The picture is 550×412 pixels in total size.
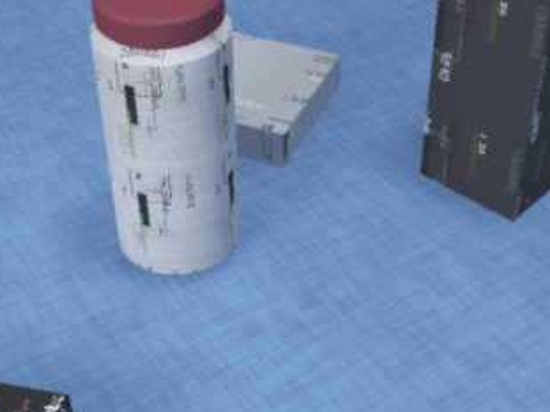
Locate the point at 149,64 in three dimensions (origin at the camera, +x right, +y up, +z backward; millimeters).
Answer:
(-53, 60, -444)

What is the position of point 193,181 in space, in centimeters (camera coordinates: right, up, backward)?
(-3.8, 1.2, -48.7)

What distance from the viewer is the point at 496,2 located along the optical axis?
49.7 centimetres

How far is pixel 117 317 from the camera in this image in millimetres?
507

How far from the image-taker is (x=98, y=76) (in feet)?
1.537

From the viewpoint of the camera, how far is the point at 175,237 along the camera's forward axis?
1.660 ft

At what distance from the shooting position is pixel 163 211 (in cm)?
49.5

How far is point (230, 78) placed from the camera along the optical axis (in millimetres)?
476

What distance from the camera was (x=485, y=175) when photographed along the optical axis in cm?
55.6

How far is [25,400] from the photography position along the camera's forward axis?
0.416 metres

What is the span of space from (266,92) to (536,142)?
0.538 feet
